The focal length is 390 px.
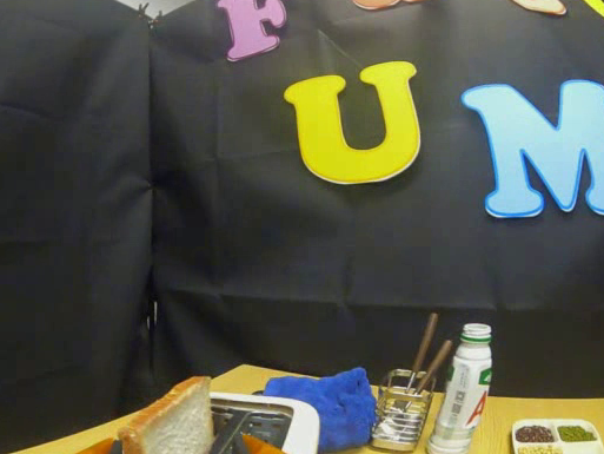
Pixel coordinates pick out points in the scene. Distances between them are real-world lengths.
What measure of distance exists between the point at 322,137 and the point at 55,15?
2.681 ft

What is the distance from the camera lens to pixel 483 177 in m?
0.673

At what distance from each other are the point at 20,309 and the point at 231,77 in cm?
87.0

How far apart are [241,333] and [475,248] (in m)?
0.569

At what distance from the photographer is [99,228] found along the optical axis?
0.868 meters

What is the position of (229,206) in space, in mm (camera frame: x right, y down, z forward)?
(-177, -58, 942)

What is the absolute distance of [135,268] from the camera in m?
0.969

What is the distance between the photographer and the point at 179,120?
1059mm

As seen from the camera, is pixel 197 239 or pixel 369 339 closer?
pixel 369 339

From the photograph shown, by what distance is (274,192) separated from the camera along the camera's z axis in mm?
889

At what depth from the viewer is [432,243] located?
0.708 m

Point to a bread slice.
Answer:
(167,438)

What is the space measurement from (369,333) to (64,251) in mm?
703

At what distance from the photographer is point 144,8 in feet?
3.745

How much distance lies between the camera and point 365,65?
81.6cm

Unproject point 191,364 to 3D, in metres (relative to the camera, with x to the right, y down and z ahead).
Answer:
(-0.285, 0.423, 0.939)
